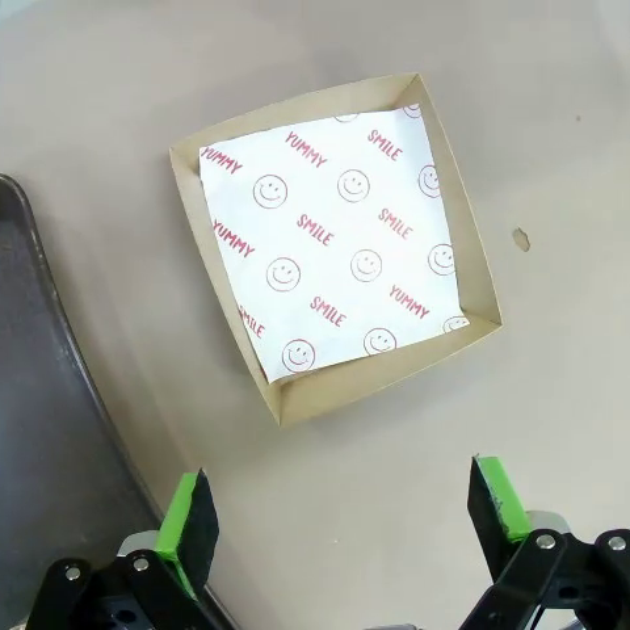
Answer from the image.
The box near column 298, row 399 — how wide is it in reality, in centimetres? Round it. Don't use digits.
Fourteen centimetres
